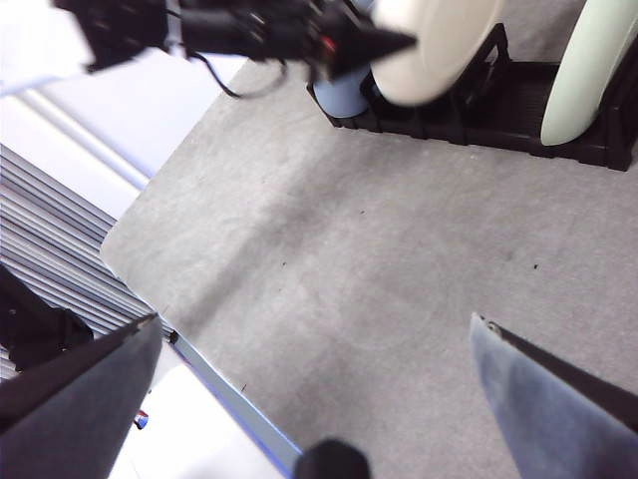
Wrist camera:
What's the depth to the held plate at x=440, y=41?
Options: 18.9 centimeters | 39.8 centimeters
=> 39.8 centimeters
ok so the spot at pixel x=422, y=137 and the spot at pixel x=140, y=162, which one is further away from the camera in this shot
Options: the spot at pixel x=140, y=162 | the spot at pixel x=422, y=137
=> the spot at pixel x=140, y=162
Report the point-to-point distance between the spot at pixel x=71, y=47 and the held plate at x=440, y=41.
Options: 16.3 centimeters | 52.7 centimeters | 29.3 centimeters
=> 29.3 centimeters
